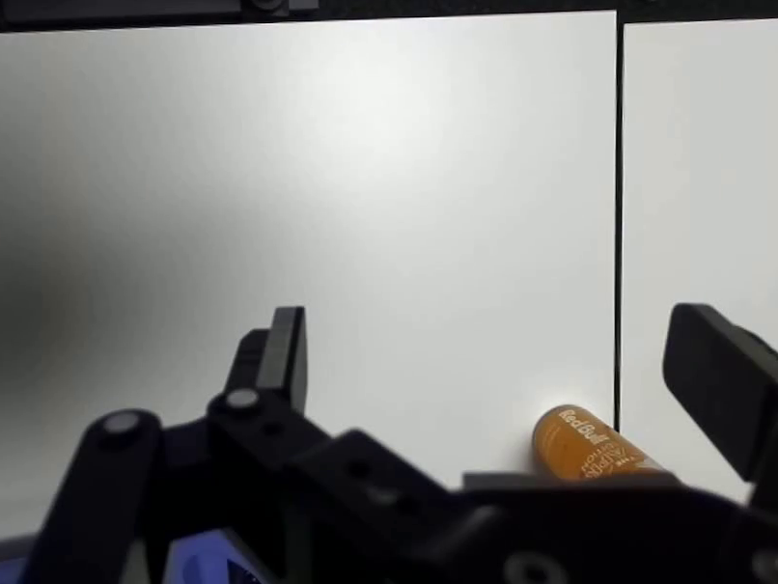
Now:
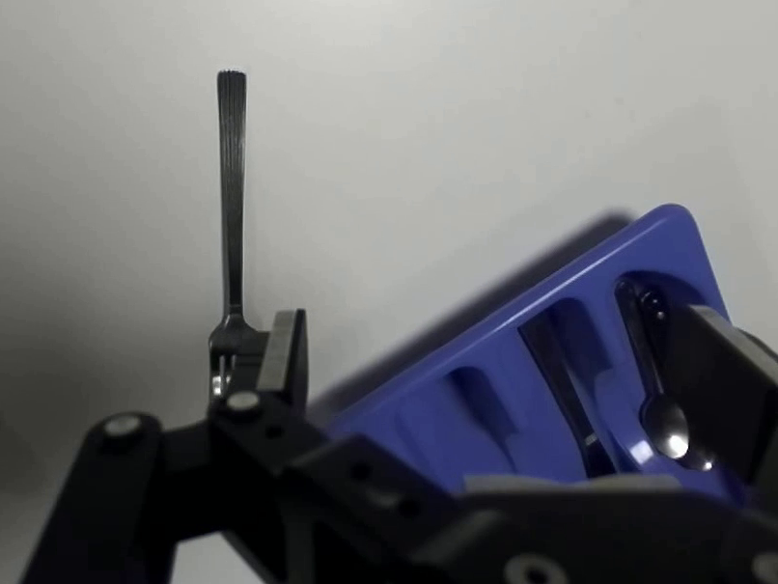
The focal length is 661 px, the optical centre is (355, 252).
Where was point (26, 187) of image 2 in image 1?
out of view
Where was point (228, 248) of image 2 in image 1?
out of view
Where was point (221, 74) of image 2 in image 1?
out of view
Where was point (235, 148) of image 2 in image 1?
out of view
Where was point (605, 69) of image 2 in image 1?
hidden
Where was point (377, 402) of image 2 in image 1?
out of view
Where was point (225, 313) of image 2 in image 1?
out of view
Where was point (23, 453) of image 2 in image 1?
out of view
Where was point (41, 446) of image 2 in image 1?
out of view
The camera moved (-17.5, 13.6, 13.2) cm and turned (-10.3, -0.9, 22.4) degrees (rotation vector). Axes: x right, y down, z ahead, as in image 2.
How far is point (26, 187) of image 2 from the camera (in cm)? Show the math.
In image 1: out of view, so can't triangulate
Depth by eye ~ 31.6 cm
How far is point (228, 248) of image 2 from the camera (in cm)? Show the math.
In image 1: out of view, so can't triangulate
Depth by eye ~ 34.5 cm
